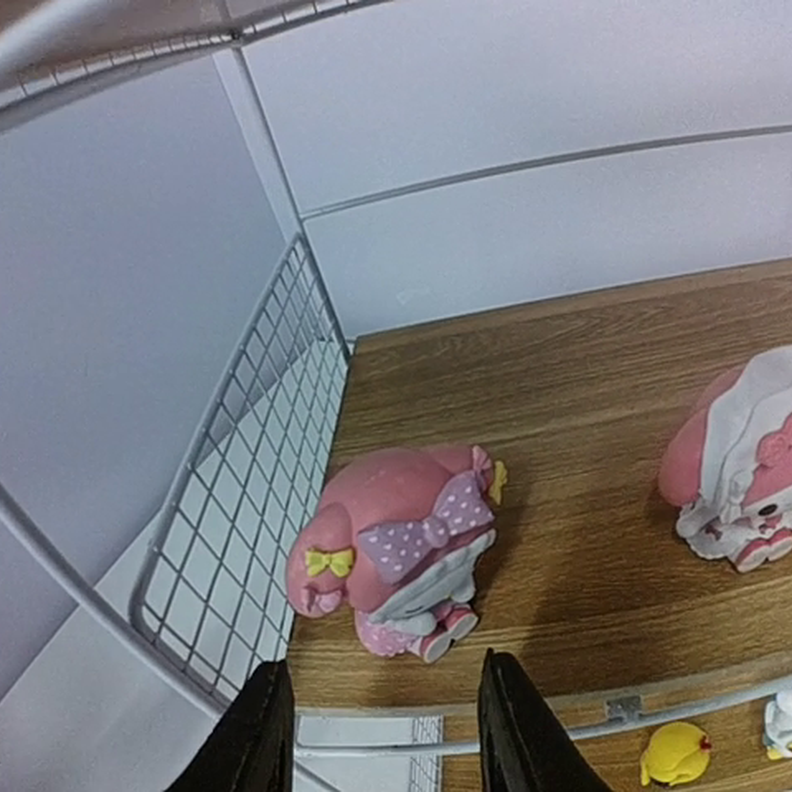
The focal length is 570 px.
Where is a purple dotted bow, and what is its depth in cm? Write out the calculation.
Pixel: (395, 545)
Edges: (373, 560), (481, 496)
Span in pixels = sqrt((481 - 373)^2 + (560 - 496)^2) = 126 px
Actual span ≈ 2.7 cm
Distance = focal length * actual span / span in pixels = 570 * 2.7 / 126 = 12.2 cm
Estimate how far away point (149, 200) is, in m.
0.565
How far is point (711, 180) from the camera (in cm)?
42.8
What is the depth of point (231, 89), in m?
0.616
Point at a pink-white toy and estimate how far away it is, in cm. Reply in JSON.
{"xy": [777, 421], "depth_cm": 10.1}
